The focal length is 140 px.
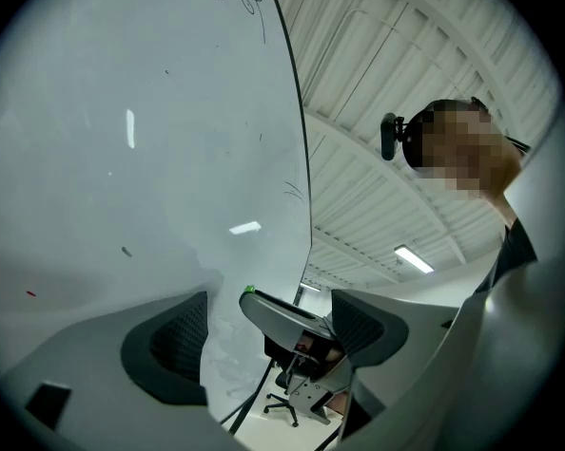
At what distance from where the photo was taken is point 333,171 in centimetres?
176.4

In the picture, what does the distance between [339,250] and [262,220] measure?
2929 mm

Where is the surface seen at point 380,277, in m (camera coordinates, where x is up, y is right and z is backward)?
(-1.402, 2.641, -3.338)

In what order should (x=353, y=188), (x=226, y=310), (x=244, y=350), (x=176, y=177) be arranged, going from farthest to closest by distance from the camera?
(x=353, y=188)
(x=244, y=350)
(x=226, y=310)
(x=176, y=177)

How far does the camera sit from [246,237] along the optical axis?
208 mm

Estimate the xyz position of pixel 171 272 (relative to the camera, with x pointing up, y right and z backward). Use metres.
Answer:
(-0.042, -0.096, -0.102)

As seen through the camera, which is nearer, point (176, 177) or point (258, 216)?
point (176, 177)

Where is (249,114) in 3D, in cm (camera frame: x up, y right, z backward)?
(15.0, -4.3, -16.0)

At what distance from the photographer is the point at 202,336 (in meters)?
0.07

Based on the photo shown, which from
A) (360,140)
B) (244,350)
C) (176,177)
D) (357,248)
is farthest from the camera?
(357,248)

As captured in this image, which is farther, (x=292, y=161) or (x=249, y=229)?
(x=292, y=161)

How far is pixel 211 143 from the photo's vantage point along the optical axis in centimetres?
11.9

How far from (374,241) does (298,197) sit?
274.5 centimetres

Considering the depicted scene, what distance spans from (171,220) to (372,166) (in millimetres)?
1781

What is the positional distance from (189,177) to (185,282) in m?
0.10

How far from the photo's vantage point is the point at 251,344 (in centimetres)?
29.4

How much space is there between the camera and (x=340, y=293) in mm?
79

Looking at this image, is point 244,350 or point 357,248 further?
point 357,248

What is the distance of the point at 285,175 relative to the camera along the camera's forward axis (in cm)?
31.5

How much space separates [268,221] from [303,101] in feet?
5.26

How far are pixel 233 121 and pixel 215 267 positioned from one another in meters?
0.17

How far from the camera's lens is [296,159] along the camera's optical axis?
1.215 ft

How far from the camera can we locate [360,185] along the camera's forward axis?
1778mm
